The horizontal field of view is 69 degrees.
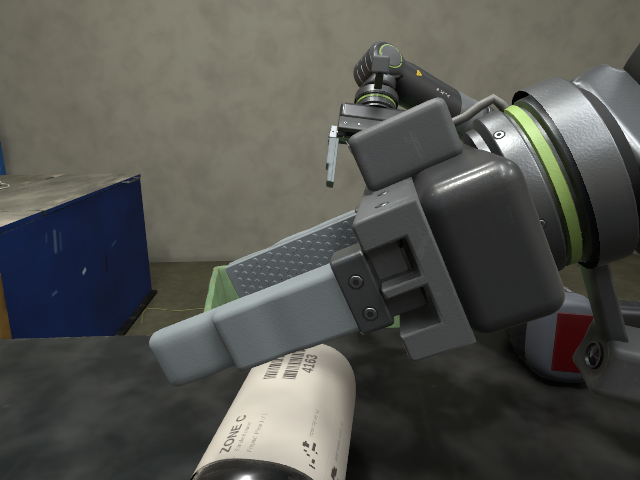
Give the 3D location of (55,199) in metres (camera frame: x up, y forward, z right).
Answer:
(0.149, 1.702, -0.973)

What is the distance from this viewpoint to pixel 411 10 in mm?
2872

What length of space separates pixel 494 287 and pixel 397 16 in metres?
3.116

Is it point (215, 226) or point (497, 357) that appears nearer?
point (497, 357)

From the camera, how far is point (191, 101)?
293.5 centimetres

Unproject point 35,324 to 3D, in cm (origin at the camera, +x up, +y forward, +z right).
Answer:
(-26.5, 145.0, -89.2)

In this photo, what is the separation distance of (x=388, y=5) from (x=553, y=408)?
299.5 cm

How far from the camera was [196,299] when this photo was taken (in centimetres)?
254.5

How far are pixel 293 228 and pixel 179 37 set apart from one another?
1.391 m

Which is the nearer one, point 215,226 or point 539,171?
point 539,171

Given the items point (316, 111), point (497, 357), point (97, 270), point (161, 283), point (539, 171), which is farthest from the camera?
point (316, 111)

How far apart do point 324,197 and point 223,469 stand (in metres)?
2.991

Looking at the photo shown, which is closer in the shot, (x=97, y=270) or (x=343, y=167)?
(x=97, y=270)

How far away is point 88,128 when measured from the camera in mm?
2941

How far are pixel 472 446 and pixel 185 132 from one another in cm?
298.1

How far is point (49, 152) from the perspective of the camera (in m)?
2.965

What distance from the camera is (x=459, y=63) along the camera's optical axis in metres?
2.971

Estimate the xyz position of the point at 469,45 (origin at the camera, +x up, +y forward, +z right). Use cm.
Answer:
(123.8, 294.6, 95.2)

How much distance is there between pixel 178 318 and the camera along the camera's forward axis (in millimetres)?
2307

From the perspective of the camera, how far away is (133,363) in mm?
377

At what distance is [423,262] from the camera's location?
129mm

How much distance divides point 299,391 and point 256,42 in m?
2.968

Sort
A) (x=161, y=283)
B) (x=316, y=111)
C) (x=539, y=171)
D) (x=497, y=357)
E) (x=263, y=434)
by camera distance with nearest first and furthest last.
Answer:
1. (x=539, y=171)
2. (x=263, y=434)
3. (x=497, y=357)
4. (x=161, y=283)
5. (x=316, y=111)
